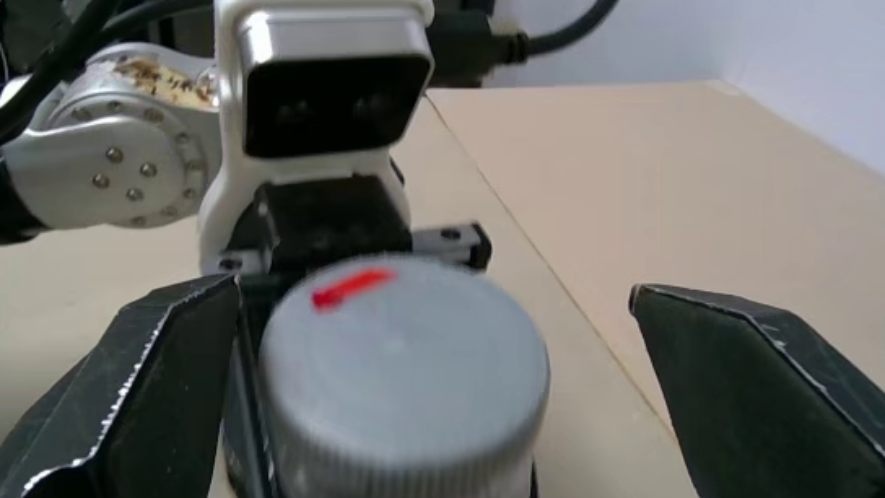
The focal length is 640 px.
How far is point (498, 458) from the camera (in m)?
0.094
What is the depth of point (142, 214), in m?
0.239
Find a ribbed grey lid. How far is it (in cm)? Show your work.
Position in the image: (407, 386)
Opposite edges: (267, 390), (547, 365)
Apparent span = √((547 − 267)² + (390 − 365)²) = 281 px
Real span ≈ 4.6 cm
Distance from the camera = focal length × real span / apparent span = 640 × 4.6 / 281 = 10.5 cm
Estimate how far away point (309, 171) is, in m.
0.170
